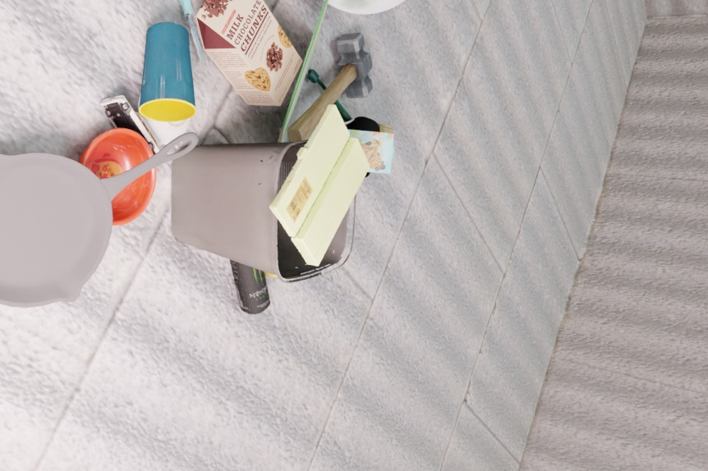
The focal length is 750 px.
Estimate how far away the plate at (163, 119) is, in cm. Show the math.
Opposite edges: (138, 111), (196, 111)
Actual span parallel to the image plane ≈ 8.3 cm
Apparent span = 196 - 138 = 58 px
Depth = focal length * actual span / apparent span = 750 * 8.3 / 58 = 107.3 cm
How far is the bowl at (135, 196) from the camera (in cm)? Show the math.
Opposite edges: (100, 133), (143, 211)
Actual span parallel to the image plane ≈ 11.9 cm
Apparent span = sqrt((143 - 100)^2 + (211 - 133)^2) = 89 px
Depth = focal length * actual span / apparent span = 750 * 11.9 / 89 = 100.3 cm
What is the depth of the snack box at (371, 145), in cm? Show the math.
Opposite edges: (383, 125), (383, 174)
Actual span parallel to the image plane ≈ 8.8 cm
Apparent span = 174 - 125 = 49 px
Depth = focal length * actual span / apparent span = 750 * 8.8 / 49 = 134.7 cm
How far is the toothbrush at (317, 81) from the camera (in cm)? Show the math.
Opposite edges: (307, 71), (352, 119)
Actual span parallel to the image plane ≈ 12.3 cm
Apparent span = sqrt((352 - 307)^2 + (119 - 71)^2) = 66 px
Depth = focal length * actual span / apparent span = 750 * 12.3 / 66 = 139.8 cm
